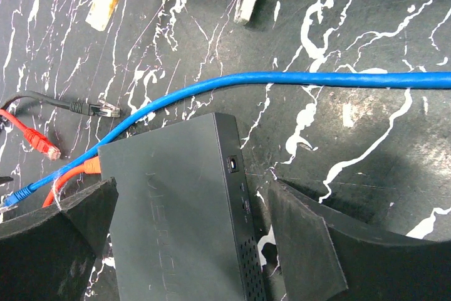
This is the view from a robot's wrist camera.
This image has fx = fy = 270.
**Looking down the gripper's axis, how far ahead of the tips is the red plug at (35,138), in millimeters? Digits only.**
101

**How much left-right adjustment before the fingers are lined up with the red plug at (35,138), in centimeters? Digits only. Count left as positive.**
15.7

